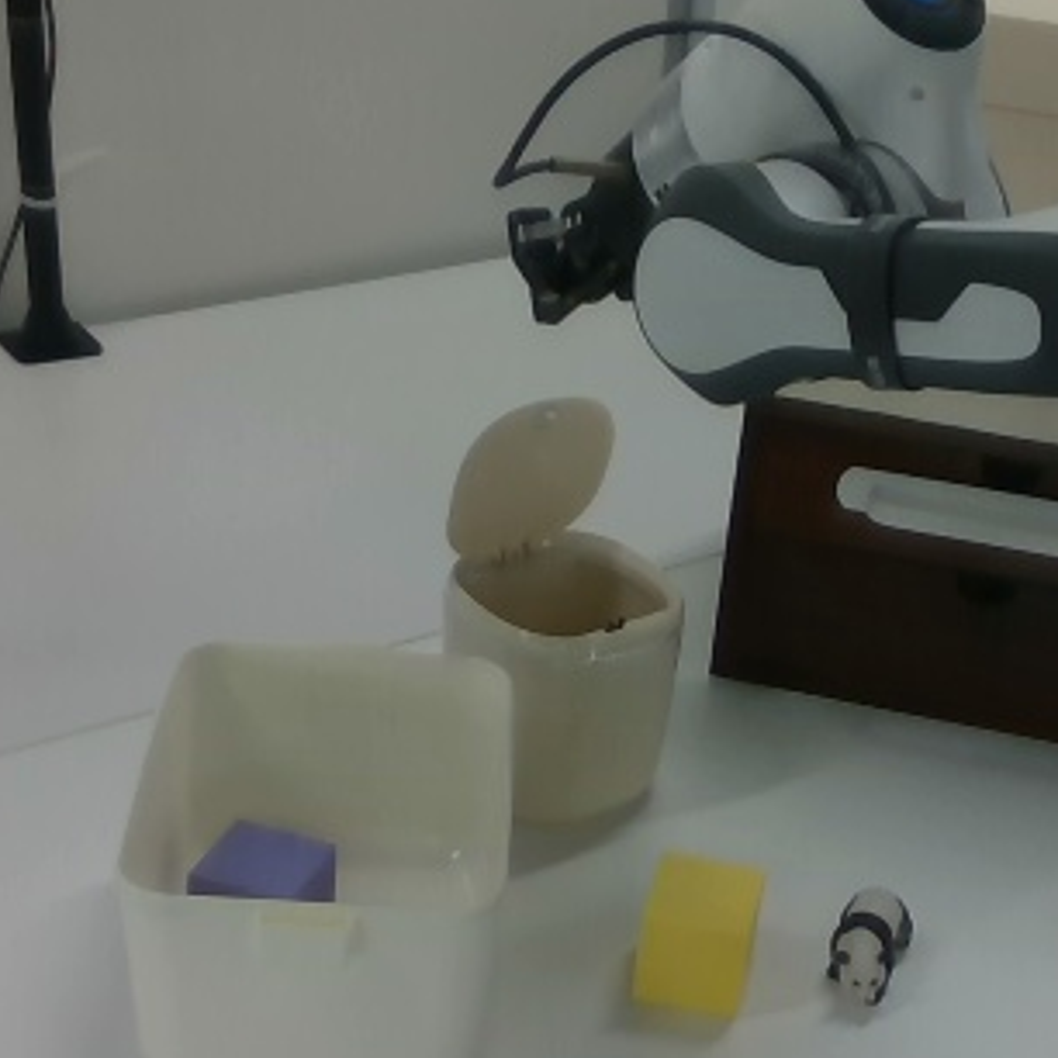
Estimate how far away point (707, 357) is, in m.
0.893
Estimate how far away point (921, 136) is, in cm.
90.6
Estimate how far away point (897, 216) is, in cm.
90.2
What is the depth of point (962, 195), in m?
0.921
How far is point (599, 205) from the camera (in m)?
1.069
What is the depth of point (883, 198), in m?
0.902
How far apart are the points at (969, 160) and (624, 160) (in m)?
0.201
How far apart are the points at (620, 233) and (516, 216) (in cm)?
6.6
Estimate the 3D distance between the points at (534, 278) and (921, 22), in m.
0.306
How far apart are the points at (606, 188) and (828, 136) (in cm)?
16.0
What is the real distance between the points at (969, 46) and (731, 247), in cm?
14.4
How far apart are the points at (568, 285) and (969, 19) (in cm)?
31.1
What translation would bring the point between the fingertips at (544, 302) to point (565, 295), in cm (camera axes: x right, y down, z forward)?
1.3, 0.5, -4.1
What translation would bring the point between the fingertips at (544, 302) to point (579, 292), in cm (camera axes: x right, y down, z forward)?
2.1, 0.4, -4.3
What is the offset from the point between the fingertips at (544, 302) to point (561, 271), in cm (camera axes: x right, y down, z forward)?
1.1, -0.5, -5.3
